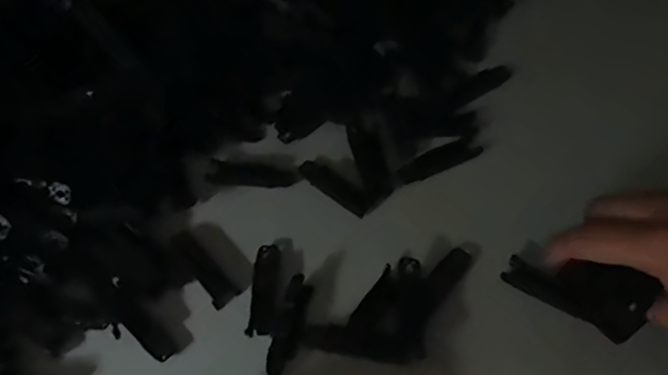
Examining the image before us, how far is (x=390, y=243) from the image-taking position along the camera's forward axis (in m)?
0.40

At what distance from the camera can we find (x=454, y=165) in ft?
1.44

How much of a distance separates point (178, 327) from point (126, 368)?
39mm

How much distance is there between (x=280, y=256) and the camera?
15.95 inches

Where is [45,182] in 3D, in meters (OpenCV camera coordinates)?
(-0.194, -0.003, 0.403)

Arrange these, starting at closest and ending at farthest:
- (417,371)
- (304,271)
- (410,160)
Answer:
(417,371) < (304,271) < (410,160)

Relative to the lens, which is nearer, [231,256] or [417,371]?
[417,371]

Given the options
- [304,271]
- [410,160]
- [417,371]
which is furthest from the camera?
[410,160]

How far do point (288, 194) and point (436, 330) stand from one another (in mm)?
146

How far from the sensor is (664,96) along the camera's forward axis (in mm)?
573

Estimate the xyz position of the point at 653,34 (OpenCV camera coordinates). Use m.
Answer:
(0.295, -0.142, 0.556)

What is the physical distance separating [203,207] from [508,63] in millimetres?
272

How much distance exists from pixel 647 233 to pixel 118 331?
30.4 cm

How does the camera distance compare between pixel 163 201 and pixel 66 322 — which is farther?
pixel 163 201

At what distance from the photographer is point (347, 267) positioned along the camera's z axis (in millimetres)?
395

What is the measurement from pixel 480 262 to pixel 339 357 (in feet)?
0.36

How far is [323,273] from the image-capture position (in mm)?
396

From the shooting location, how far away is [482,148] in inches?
17.50

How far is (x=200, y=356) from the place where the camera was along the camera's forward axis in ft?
1.22

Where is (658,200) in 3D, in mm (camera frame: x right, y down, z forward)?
(161, 6, 299)

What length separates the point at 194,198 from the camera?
441 mm

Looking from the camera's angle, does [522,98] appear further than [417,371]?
Yes

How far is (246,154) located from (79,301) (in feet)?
0.52
